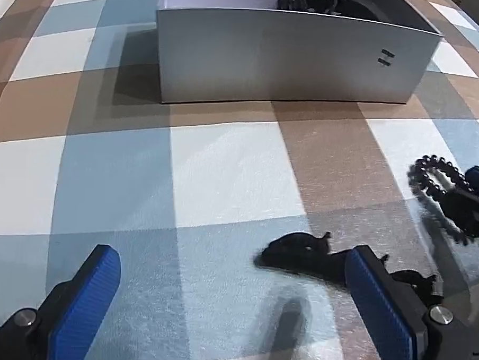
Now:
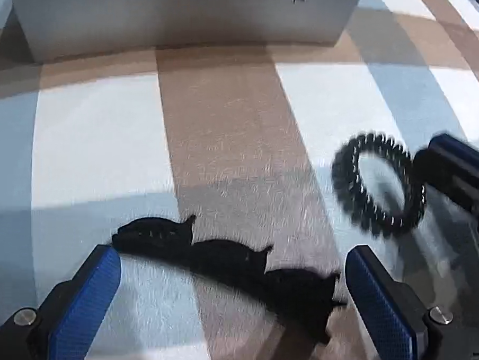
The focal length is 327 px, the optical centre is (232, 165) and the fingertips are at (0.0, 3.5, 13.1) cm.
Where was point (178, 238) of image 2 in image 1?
[316, 251]
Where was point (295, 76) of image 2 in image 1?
[382, 129]
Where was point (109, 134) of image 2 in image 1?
[245, 168]
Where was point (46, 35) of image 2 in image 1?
[180, 78]
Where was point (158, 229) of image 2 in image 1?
[301, 243]
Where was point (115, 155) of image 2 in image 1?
[252, 185]
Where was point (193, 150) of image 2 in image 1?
[316, 184]
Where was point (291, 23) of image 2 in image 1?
[377, 86]
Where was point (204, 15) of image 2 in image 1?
[314, 75]
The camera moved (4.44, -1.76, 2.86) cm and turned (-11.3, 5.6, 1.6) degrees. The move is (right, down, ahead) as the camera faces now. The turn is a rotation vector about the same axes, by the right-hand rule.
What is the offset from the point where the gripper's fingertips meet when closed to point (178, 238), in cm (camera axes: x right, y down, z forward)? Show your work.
Same point in image 1: (316, 251)
Lens distortion: small
Corrected for the turn = (316, 251) rotated by (11.3, -5.6, -1.6) degrees = (282, 182)
Parallax in x = 282 − 178 = 104 px
Pixels from centre = 282 − 232 = 50 px
Depth = (focal length × move right − pixels from centre × move ahead) ÷ parallax = (327 × 4.44 − 50 × 2.86) ÷ 104 = (1451.88 − 143) ÷ 104 = 1308.88 ÷ 104 = 12.6 cm
Right of the camera = (x − centre x) × depth ÷ focal length = (178 − 232) × 12.6 ÷ 327 = -2.1 cm
Down from the camera = (y − centre y) × depth ÷ focal length = (238 − 165) × 12.6 ÷ 327 = 2.8 cm
From the fingertips = (right, down, depth) − fingertips = (-2.1, 2.8, 12.6) − (0.0, 3.5, 13.1) = (-2.1, -0.7, -0.5) cm
Between the fingers? maybe
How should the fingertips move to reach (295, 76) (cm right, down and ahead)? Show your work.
Same point in image 1: (382, 129)
Lens distortion: too large to triangulate
Depth by eye ≈ 17.1 cm
Right of the camera ≈ 3.4 cm
Down from the camera ≈ -4.8 cm
From the fingertips = (right, down, depth) − fingertips = (3.4, -4.8, 17.1) − (0.0, 3.5, 13.1) = (3.4, -8.3, 4.0) cm
Between the fingers? no
